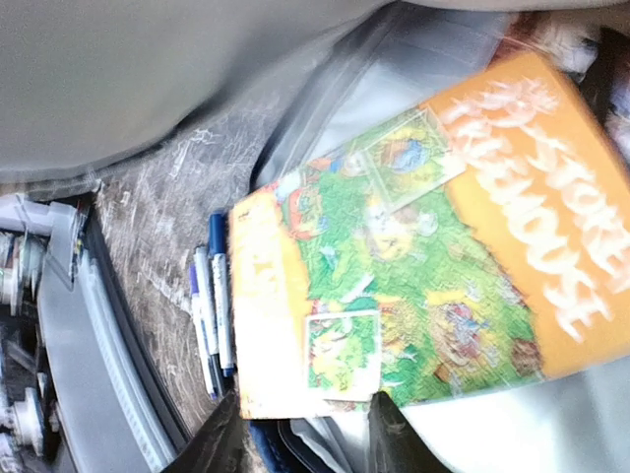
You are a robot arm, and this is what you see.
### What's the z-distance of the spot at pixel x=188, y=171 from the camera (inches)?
Around 13.7 in.

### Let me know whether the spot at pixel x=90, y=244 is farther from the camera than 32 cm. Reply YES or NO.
YES

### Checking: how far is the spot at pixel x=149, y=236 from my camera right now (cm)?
Depth: 38.1 cm.

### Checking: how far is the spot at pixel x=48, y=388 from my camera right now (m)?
Maybe 0.627 m.

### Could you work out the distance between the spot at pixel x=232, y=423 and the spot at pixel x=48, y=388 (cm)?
91.1 cm or so.

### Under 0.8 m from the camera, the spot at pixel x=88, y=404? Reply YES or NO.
YES

